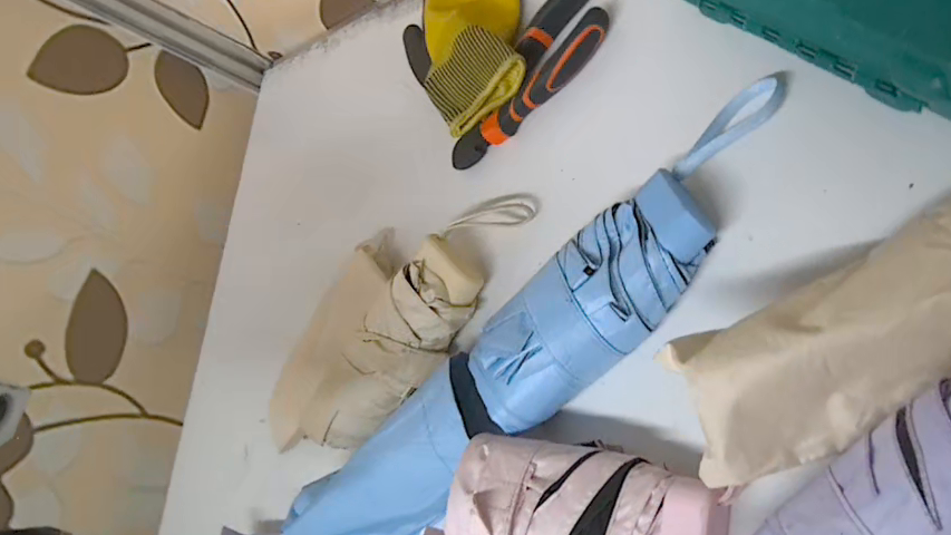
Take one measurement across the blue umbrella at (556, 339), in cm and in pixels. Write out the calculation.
Actual size ~ 6.5 cm
Opposite edges: (515, 296), (595, 381)
Size in the image = sqrt((595 - 515)**2 + (381 - 296)**2) = 117 px
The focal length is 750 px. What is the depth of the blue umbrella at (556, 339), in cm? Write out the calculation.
Depth = focal length * actual size / size in the image = 750 * 6.5 / 117 = 41.7 cm
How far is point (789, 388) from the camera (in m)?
0.312
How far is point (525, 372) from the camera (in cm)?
42.2
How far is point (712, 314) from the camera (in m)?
0.394
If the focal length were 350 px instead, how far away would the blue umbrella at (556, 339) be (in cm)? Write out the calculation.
Depth = focal length * actual size / size in the image = 350 * 6.5 / 117 = 19.4 cm
